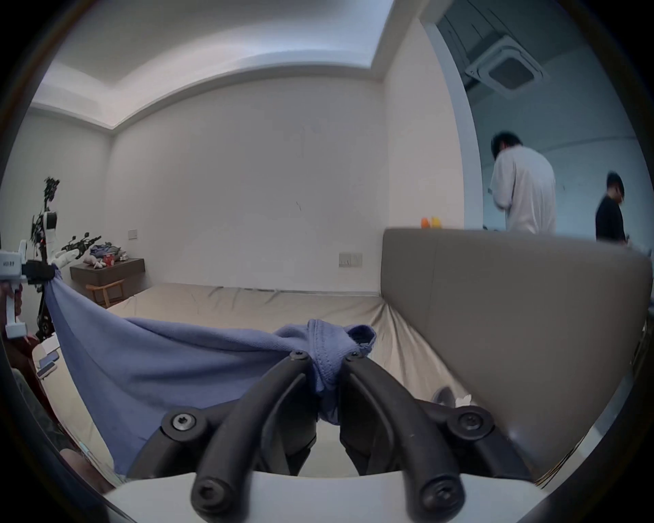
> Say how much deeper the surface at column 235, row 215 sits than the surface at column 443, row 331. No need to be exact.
The surface at column 235, row 215 sits 0.7 m further back.
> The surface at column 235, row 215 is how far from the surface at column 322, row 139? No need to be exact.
About 0.9 m, straight-line.
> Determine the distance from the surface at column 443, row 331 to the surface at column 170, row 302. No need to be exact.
approx 1.6 m
